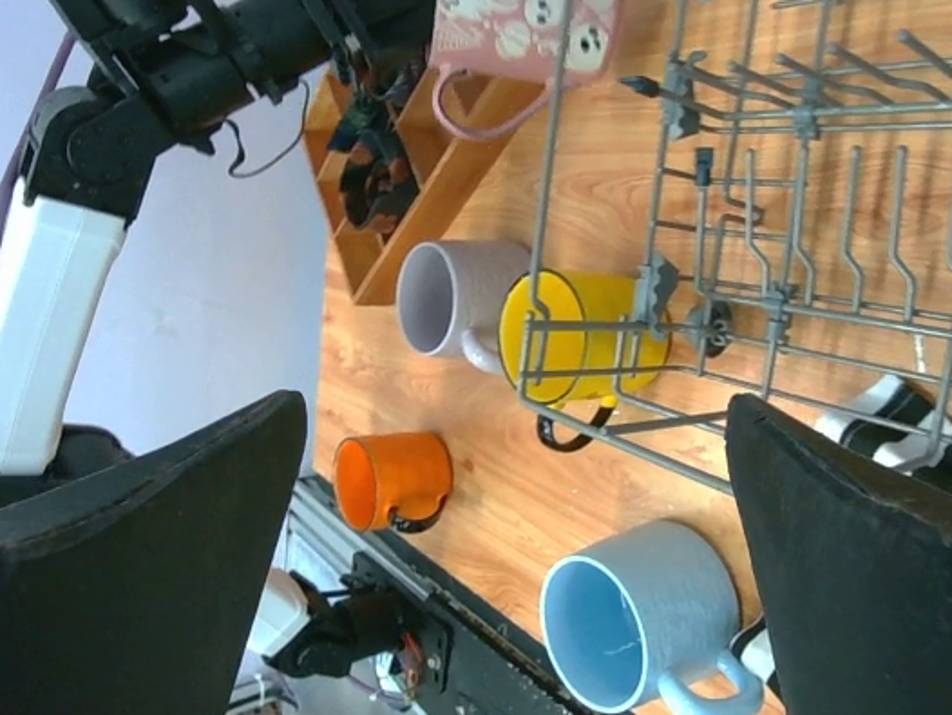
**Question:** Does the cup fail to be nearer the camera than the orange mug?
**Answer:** no

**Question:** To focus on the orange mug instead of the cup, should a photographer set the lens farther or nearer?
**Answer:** farther

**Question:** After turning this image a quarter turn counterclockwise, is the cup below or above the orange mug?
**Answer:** above

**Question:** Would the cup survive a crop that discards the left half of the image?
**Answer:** yes

